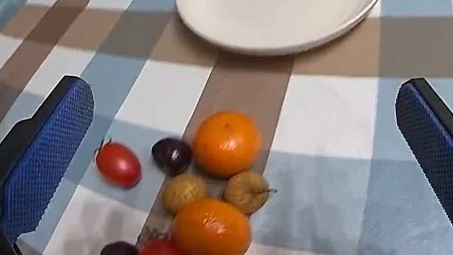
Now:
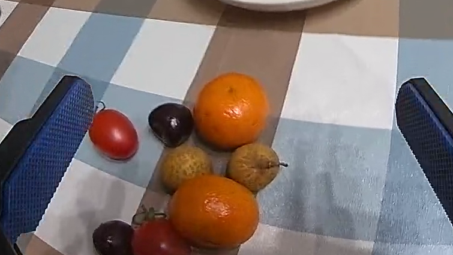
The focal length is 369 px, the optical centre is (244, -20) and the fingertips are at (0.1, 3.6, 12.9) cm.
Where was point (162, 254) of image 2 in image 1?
out of view
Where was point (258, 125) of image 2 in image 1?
[251, 157]
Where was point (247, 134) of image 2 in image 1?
[241, 164]
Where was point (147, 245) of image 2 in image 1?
out of view
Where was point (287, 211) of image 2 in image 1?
[276, 232]
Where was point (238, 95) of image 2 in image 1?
[233, 129]
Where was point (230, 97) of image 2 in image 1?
[225, 131]
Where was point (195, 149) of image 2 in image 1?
[194, 177]
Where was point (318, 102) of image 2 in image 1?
[305, 136]
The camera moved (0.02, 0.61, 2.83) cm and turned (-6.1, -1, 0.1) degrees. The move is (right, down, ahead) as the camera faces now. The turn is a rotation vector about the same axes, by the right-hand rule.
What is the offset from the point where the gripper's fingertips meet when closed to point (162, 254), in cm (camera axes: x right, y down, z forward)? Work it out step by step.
In image 1: out of view, so can't triangulate
Depth by eye ≈ 14.5 cm
Right of the camera ≈ -4.1 cm
Down from the camera ≈ 13.8 cm
From the fingertips = (right, down, depth) − fingertips = (-4.1, 13.8, 14.5) − (0.1, 3.6, 12.9) = (-4.2, 10.2, 1.6) cm
Between the fingers? no
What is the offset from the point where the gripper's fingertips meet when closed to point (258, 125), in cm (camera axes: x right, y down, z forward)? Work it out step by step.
In image 1: (251, 157)
Lens distortion: too large to triangulate
Depth by eye ≈ 19.9 cm
Right of the camera ≈ 0.8 cm
Down from the camera ≈ 8.3 cm
From the fingertips = (right, down, depth) − fingertips = (0.8, 8.3, 19.9) − (0.1, 3.6, 12.9) = (0.7, 4.7, 7.0) cm
Between the fingers? no
